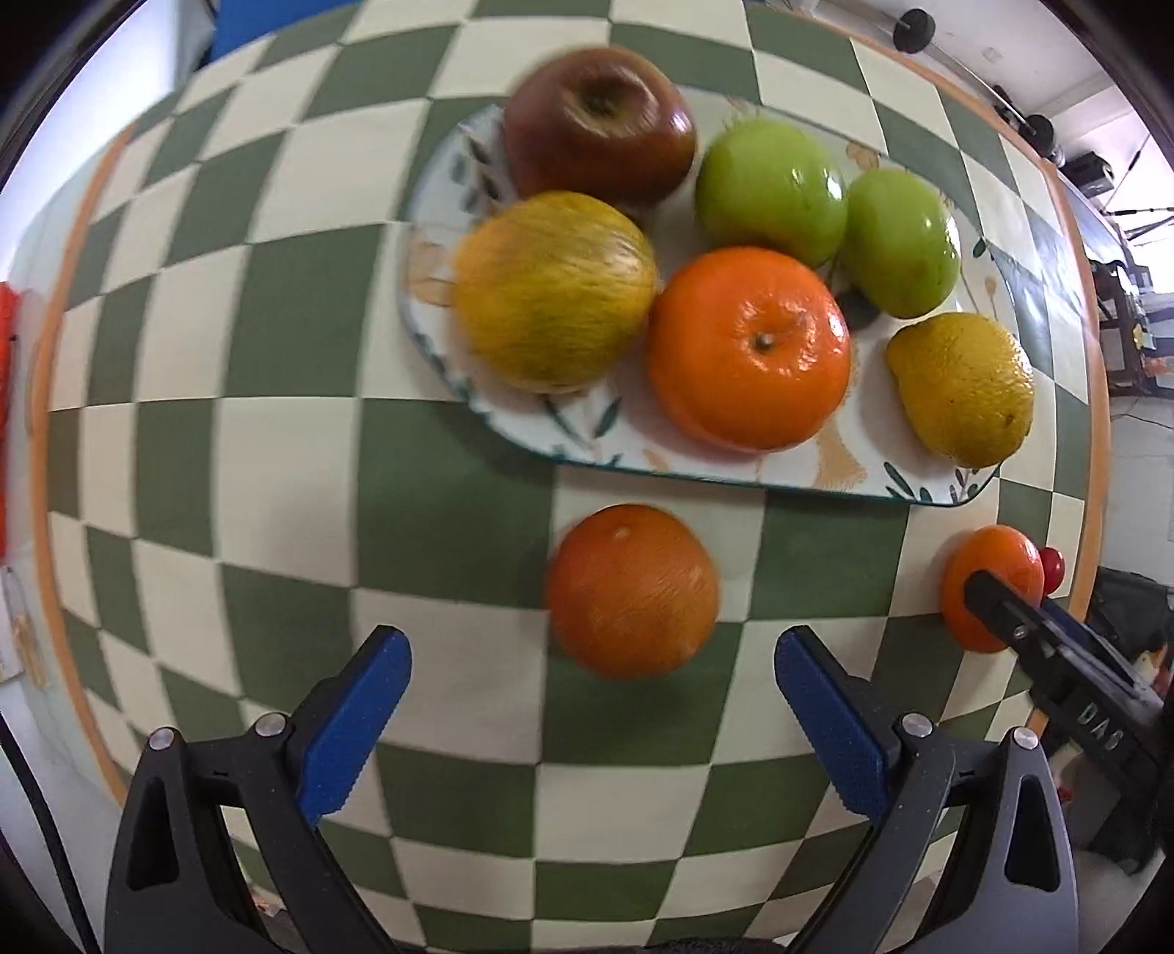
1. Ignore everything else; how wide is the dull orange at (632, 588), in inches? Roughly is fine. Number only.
2
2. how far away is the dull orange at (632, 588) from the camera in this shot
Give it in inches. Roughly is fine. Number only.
5
